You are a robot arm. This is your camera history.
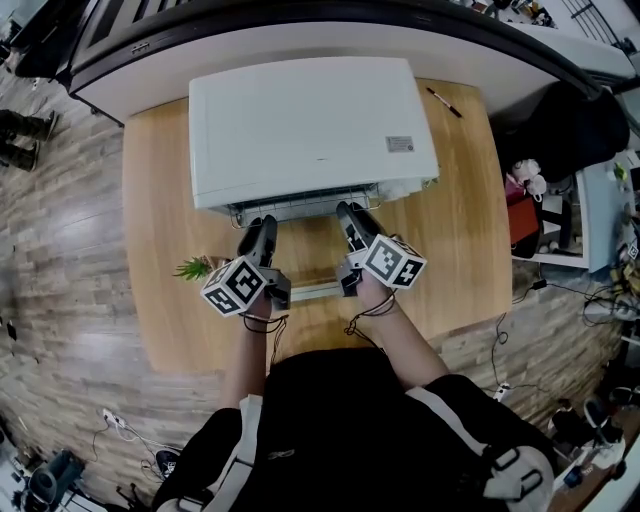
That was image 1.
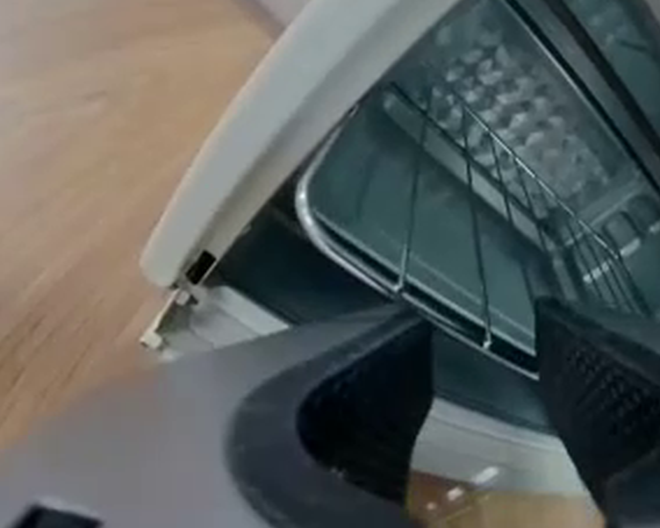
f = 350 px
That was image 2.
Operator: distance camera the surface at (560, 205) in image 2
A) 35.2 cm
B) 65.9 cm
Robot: A
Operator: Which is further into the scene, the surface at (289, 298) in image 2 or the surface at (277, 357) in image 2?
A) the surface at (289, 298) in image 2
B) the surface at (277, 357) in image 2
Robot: A
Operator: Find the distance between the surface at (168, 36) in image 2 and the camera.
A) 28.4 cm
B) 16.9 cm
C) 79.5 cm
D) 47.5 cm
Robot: A
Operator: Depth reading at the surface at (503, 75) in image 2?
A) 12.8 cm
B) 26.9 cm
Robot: B
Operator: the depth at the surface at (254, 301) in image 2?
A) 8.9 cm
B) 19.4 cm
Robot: B
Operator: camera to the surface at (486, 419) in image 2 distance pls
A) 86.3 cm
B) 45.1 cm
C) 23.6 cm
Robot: C
